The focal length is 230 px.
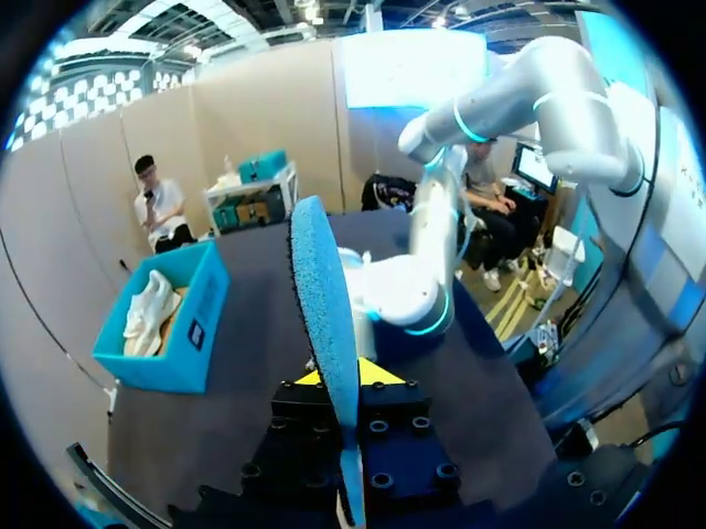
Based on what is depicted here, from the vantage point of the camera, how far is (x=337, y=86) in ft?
5.101

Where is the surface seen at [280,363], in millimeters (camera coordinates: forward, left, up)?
(435, 144, -191)

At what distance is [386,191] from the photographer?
150.9cm

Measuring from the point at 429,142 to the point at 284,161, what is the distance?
1.767 m

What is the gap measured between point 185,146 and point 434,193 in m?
2.547

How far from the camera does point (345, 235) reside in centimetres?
79.6

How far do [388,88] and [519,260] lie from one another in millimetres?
1892

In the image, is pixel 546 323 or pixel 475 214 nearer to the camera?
pixel 546 323

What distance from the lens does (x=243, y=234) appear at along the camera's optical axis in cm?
86.7

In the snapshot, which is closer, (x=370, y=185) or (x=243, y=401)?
(x=243, y=401)

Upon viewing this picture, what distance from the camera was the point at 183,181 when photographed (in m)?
1.863

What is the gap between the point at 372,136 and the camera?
1.827 meters

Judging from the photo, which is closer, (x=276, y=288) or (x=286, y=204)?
(x=276, y=288)

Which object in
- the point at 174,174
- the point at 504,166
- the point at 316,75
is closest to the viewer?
the point at 316,75

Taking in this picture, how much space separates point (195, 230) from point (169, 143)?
1056mm

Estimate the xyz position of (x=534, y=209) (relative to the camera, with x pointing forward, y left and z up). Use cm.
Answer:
(171.4, -179.3, 58.7)

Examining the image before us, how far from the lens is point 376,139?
1838mm

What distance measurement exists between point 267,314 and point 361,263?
30.1 centimetres

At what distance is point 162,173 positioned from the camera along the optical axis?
1.611m

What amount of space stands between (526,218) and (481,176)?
74.4cm

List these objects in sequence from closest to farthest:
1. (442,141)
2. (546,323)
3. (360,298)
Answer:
1. (360,298)
2. (442,141)
3. (546,323)

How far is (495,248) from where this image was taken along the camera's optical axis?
5.170 ft

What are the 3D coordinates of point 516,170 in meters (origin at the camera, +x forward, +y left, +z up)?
(1.834, -1.737, 1.047)
